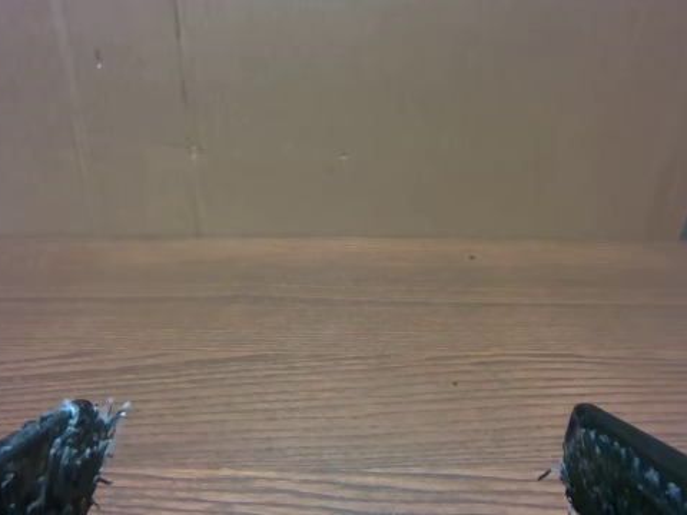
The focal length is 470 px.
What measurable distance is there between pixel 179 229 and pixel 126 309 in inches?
7.46

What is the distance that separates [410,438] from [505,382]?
10.7 centimetres

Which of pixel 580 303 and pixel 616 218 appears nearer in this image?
pixel 580 303

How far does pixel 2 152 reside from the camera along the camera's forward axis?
0.59 meters

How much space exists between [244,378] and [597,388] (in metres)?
0.29

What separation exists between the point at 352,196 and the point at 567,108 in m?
0.29

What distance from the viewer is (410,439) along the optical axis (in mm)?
329

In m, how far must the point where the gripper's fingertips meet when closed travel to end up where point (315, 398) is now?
0.28

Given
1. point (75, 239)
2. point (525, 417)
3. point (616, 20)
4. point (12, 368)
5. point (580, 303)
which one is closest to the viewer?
point (525, 417)

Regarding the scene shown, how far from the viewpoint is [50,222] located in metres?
0.63

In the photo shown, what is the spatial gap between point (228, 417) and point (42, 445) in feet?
0.94

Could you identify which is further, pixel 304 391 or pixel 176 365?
pixel 176 365

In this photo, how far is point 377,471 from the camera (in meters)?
0.30

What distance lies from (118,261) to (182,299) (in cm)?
14.0

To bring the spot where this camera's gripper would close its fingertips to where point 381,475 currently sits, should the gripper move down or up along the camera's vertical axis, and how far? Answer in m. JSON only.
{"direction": "down", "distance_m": 0.107}

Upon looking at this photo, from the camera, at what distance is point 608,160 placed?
0.61 meters

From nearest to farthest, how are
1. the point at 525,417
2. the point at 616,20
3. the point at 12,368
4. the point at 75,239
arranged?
the point at 525,417
the point at 12,368
the point at 616,20
the point at 75,239

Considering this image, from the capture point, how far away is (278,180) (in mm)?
613

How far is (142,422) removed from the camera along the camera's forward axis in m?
0.34

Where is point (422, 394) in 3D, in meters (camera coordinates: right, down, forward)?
(0.063, 0.109, 0.372)

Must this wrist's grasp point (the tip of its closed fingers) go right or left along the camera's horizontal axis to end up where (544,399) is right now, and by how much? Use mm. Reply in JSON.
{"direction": "right", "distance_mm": 160}

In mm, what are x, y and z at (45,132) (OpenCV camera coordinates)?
(-380, -159, 583)

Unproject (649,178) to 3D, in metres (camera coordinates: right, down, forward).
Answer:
(0.409, -0.106, 0.618)

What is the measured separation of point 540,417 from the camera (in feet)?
1.16

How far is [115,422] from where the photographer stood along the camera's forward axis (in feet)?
1.10

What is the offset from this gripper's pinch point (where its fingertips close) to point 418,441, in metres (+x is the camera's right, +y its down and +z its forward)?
(0.054, 0.095, 0.233)

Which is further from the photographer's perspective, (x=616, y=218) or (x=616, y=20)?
(x=616, y=218)
